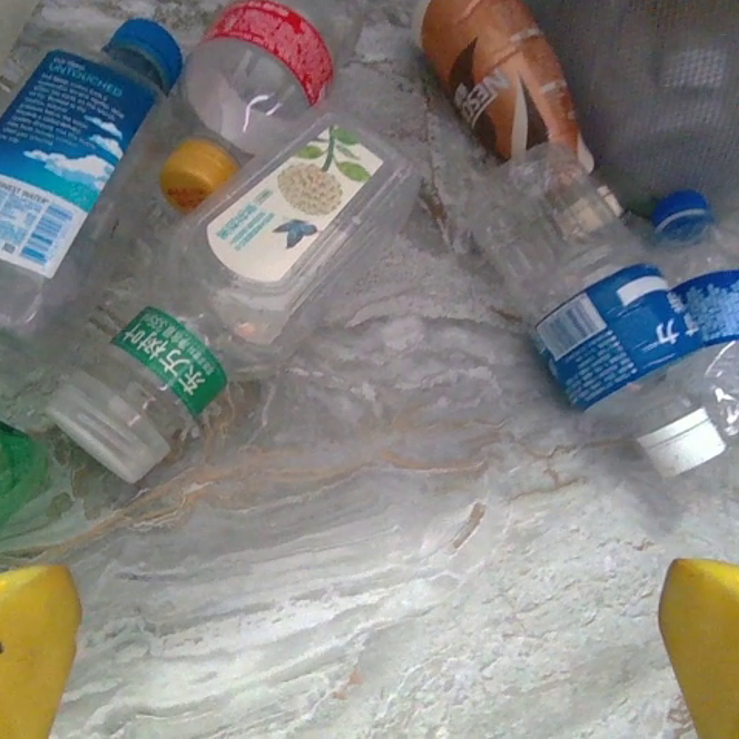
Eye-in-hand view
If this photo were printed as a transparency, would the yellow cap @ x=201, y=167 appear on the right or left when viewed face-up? left
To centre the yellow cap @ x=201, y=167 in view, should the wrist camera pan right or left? left
